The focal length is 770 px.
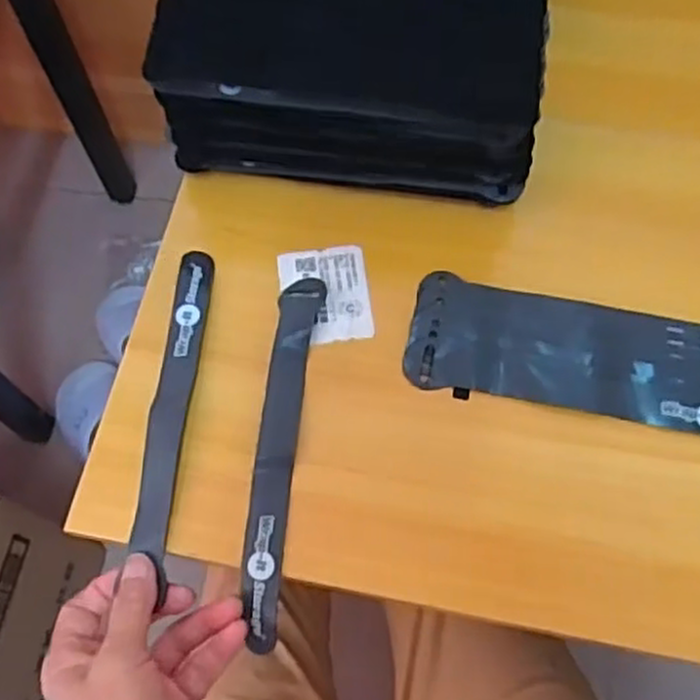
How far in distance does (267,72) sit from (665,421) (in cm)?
27.4

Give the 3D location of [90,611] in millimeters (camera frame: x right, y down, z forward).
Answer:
(-126, 127, 373)

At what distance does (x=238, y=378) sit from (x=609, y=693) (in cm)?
62.0

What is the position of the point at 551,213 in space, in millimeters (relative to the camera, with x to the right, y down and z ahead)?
(123, -84, 474)

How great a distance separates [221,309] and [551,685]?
12.36 inches

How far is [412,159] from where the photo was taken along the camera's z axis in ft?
1.40

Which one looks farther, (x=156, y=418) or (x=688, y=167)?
(x=688, y=167)

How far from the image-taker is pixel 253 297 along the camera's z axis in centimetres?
43.2

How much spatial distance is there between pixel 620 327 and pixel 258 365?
197mm

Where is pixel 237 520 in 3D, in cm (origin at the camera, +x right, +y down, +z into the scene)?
(-5.6, 8.5, 38.2)

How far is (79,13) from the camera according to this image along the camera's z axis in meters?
0.82

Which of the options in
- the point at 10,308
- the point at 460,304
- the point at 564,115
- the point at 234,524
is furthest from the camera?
the point at 10,308

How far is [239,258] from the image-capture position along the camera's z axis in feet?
1.45

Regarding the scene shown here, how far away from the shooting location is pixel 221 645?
362 mm

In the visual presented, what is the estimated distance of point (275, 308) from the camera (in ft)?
1.41

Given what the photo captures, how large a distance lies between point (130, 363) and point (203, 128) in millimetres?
133

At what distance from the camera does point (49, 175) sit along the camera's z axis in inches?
41.80

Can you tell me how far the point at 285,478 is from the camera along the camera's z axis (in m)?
0.39

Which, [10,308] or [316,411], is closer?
[316,411]

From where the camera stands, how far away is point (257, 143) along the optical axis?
421mm

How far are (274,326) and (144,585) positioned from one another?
0.15 meters

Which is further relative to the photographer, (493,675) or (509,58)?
(493,675)

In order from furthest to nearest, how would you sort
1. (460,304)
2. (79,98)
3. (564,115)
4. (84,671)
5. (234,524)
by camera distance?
(79,98)
(564,115)
(460,304)
(234,524)
(84,671)
